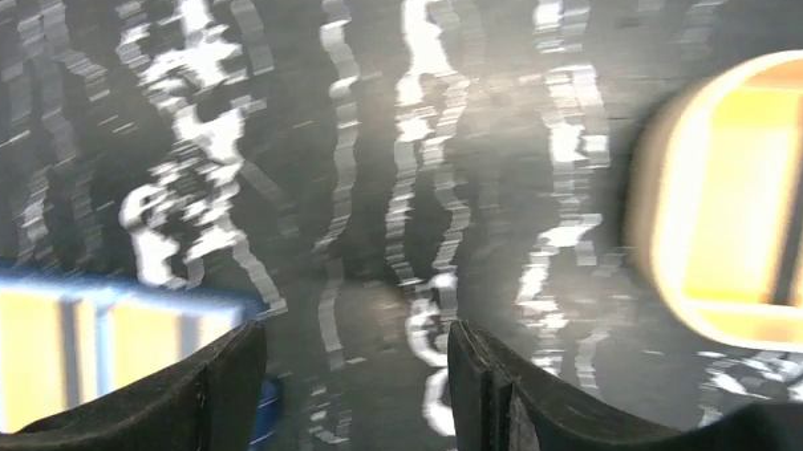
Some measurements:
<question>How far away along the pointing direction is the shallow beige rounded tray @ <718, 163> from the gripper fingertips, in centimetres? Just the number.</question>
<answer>8.5</answer>
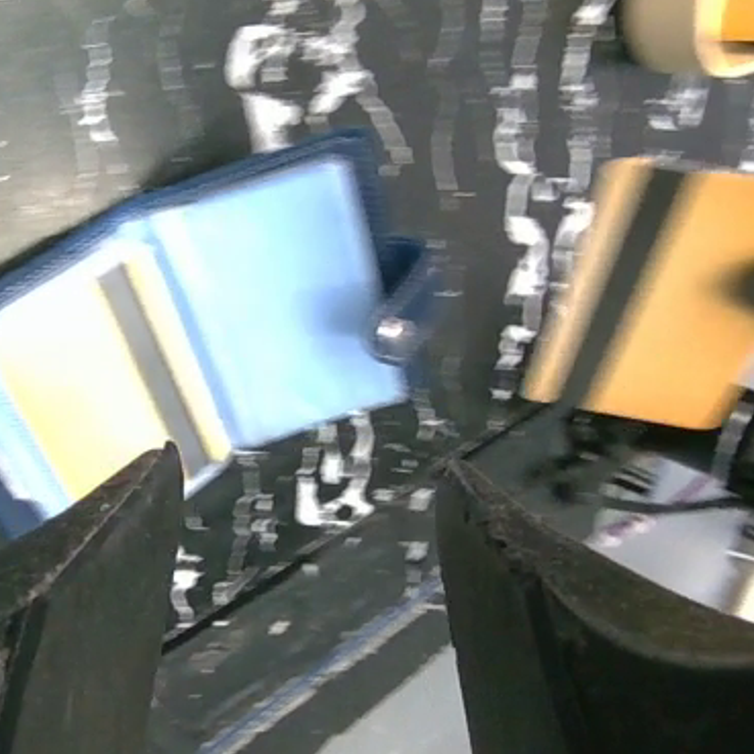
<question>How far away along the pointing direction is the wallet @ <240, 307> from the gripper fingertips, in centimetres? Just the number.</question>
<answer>9.8</answer>
